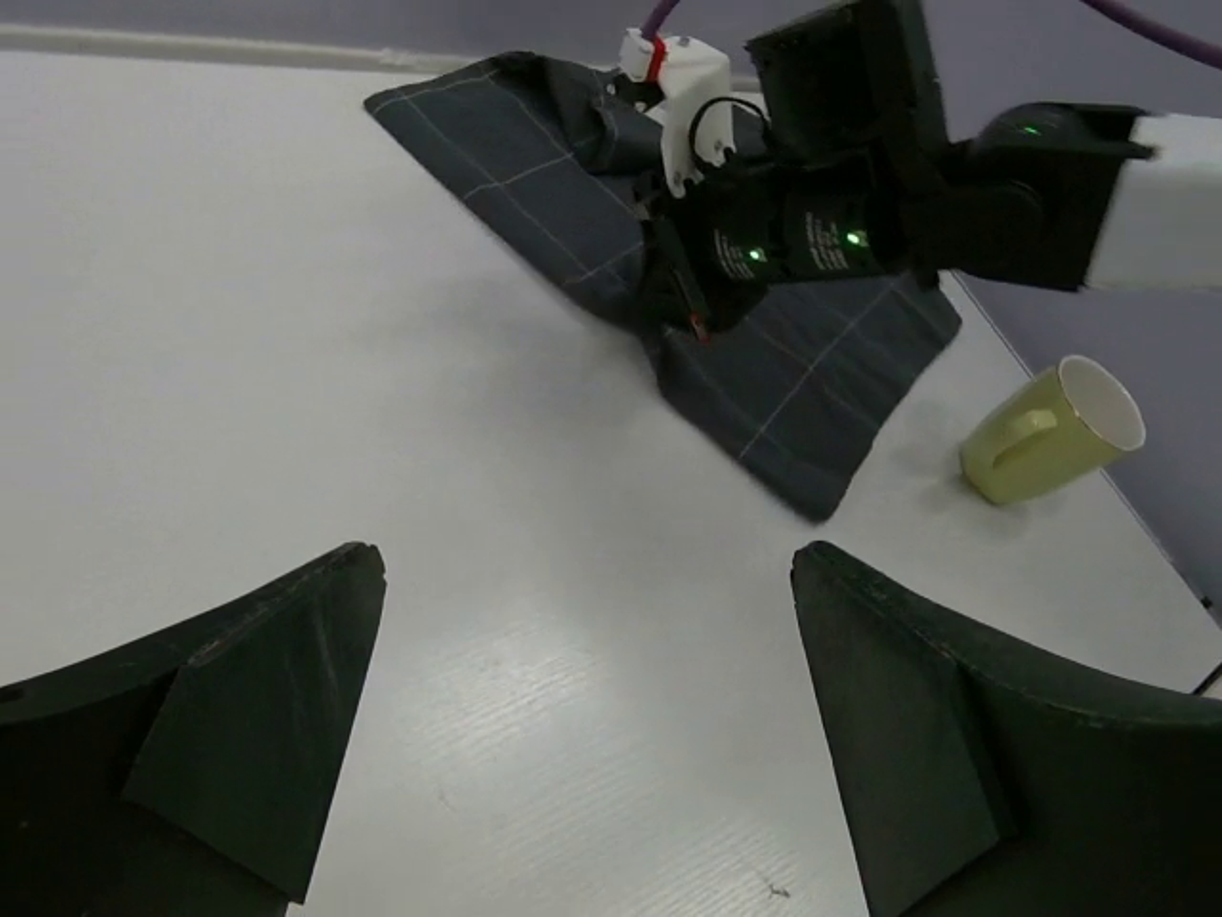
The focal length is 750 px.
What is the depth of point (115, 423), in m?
0.358
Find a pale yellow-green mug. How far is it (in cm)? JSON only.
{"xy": [1051, 430], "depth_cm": 53.2}
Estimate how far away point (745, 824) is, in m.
0.394
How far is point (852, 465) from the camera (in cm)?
56.2
